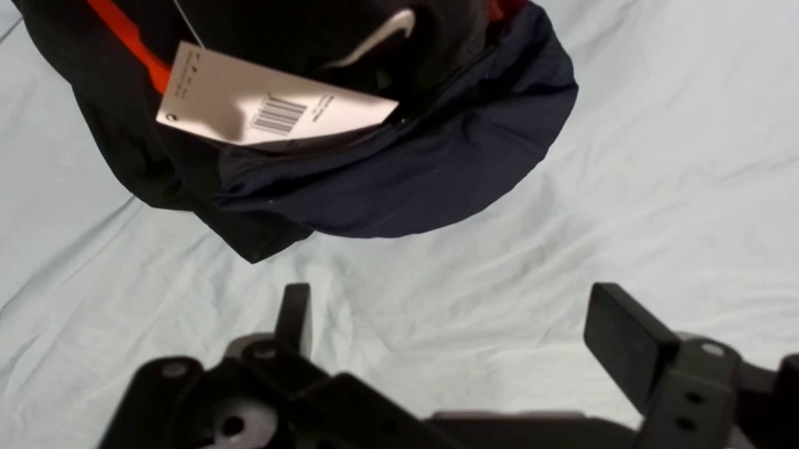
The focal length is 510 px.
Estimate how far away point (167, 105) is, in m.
0.23
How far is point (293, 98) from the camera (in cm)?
22.5
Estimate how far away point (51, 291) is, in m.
0.49
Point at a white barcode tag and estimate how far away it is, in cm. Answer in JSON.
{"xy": [239, 103], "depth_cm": 22.4}
